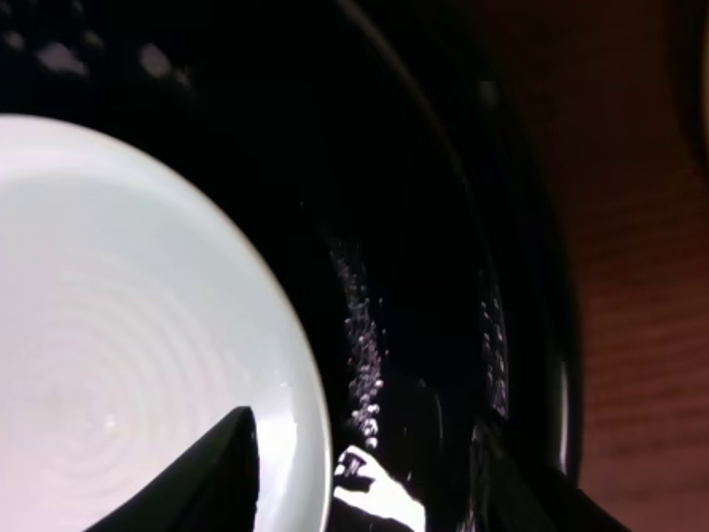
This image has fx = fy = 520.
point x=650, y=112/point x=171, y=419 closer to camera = point x=650, y=112
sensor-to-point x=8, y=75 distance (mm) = 158
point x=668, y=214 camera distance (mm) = 137
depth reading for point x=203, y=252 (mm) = 155
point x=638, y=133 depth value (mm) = 135
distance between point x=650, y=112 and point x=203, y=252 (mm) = 130
